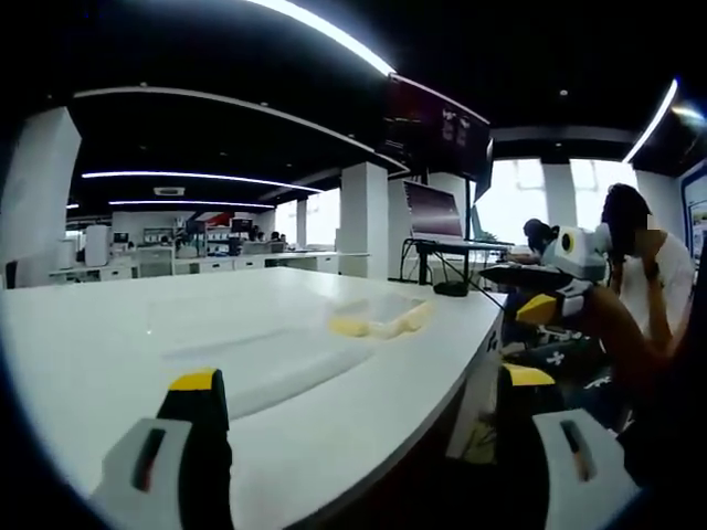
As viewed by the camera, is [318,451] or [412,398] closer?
[318,451]

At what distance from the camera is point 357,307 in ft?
1.565

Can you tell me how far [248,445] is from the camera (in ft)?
0.351

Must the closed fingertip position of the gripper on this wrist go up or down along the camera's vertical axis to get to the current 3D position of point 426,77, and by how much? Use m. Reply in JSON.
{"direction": "up", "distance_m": 2.261}

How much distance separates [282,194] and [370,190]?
2.578 m

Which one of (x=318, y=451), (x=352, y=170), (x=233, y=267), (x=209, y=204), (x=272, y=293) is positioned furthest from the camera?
(x=209, y=204)

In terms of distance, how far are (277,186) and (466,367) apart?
605.9cm

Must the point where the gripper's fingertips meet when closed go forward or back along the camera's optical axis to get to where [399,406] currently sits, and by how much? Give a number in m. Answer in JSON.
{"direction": "forward", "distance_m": 0.040}

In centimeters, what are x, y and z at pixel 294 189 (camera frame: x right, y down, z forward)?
(-165.6, -189.1, 559.4)

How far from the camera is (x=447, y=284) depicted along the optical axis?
0.619 metres

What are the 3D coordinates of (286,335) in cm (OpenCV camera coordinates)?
(-10.7, 10.5, 32.0)

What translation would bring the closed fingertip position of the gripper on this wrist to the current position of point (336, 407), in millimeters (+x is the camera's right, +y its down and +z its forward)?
(-16, 67, 39)

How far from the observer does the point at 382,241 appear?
15.790ft

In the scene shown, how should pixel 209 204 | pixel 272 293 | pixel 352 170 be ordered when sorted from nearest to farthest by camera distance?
pixel 272 293, pixel 352 170, pixel 209 204

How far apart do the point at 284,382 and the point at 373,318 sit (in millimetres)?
226

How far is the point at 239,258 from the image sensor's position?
246.1 centimetres

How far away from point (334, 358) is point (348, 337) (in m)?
0.069

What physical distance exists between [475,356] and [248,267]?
257.1 cm

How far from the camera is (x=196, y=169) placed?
12.271 ft

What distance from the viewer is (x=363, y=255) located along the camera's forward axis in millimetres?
4270

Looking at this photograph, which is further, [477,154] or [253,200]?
[253,200]

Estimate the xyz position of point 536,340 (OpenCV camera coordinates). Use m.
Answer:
(1.244, 0.542, 1.225)

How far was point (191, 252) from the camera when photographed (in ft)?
8.172

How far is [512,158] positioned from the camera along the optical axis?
141.93 inches

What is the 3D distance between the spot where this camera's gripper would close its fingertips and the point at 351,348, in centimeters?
17.1

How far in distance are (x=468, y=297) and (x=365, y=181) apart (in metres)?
4.277

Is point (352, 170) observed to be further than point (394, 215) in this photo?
No
